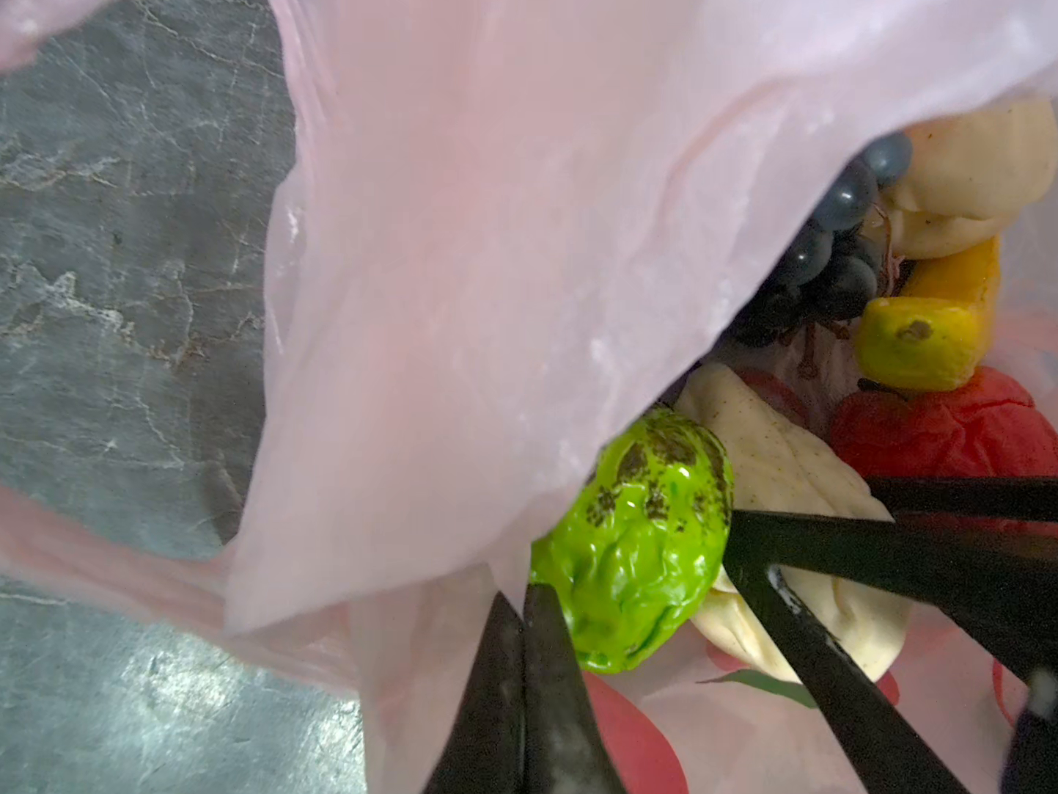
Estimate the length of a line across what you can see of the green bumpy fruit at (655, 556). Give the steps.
Actual size ≈ 3.3 cm
Opposite edges: (577, 498), (705, 593)
Apparent size = √((705 - 577)² + (593 - 498)²) = 159 px
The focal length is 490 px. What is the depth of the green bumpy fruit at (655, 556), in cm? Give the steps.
Depth = focal length × actual size / apparent size = 490 × 3.3 / 159 = 10.2 cm
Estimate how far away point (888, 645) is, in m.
0.121
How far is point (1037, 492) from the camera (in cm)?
12.7
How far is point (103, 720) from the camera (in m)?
0.123
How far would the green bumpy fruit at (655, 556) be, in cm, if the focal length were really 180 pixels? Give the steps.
Depth = focal length × actual size / apparent size = 180 × 3.3 / 159 = 3.7 cm
